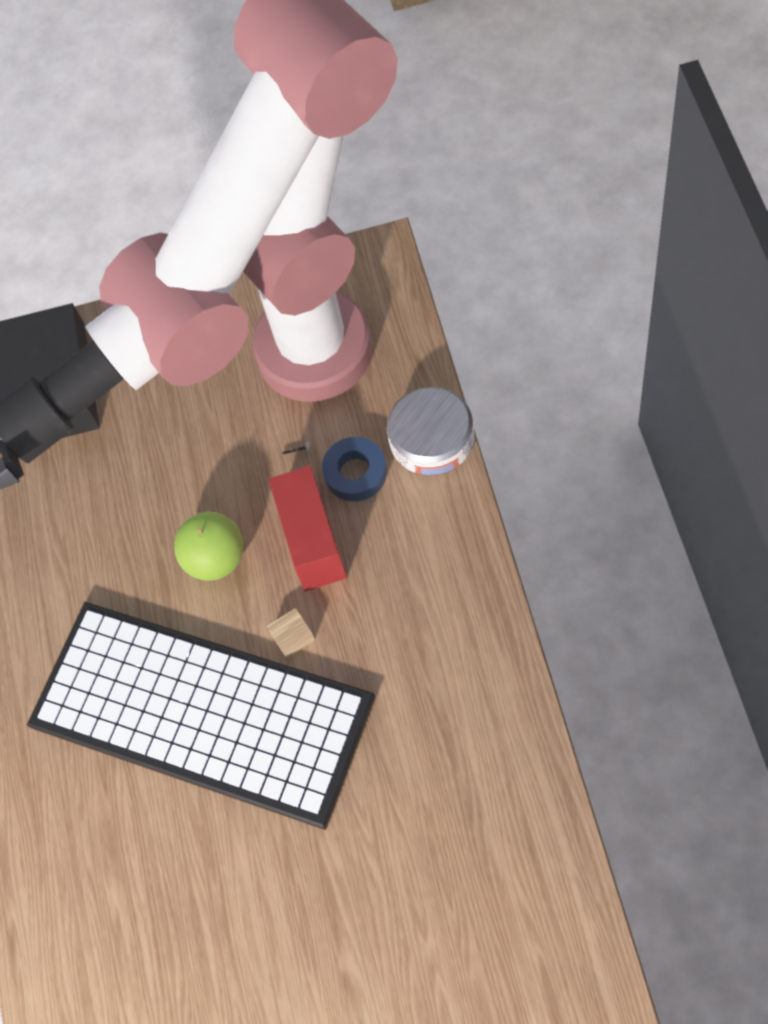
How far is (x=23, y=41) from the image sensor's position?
2.585 metres

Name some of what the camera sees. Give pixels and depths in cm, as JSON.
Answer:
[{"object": "block", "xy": [291, 633], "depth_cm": 129.9}]

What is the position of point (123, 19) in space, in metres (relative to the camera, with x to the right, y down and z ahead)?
(-0.483, -0.912, 2.580)

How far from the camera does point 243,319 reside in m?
1.217

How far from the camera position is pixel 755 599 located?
5.540 ft

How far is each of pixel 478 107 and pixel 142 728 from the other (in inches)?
58.46

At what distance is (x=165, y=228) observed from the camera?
2364 mm

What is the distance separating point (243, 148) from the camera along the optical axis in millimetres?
1130

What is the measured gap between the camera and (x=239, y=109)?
113.3 centimetres

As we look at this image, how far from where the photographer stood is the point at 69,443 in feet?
4.724

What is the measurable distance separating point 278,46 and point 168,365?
28.1cm

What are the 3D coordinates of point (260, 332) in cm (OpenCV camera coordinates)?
(-12.7, -18.4, 143.0)

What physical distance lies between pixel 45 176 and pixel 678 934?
5.338 feet

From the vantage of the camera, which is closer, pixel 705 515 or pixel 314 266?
pixel 314 266

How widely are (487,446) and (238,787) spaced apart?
97.9 centimetres

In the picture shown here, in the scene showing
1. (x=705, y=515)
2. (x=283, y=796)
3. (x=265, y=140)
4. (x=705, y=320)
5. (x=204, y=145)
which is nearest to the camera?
(x=265, y=140)

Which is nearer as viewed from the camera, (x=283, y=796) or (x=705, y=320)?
(x=283, y=796)

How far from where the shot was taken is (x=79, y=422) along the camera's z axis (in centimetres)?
142.4
